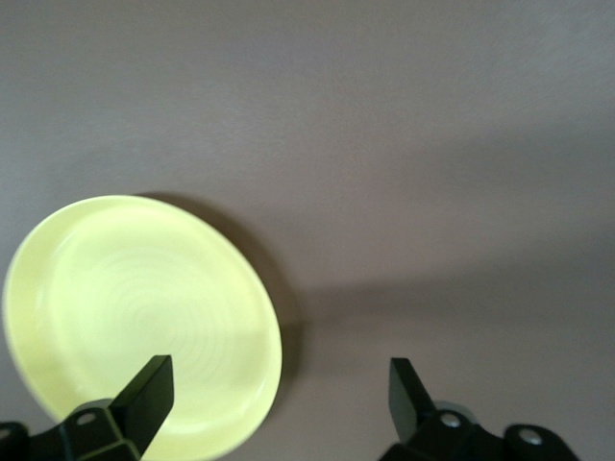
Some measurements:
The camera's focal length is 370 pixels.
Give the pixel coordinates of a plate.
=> (145,322)
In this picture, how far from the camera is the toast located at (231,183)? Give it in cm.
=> Not in this picture
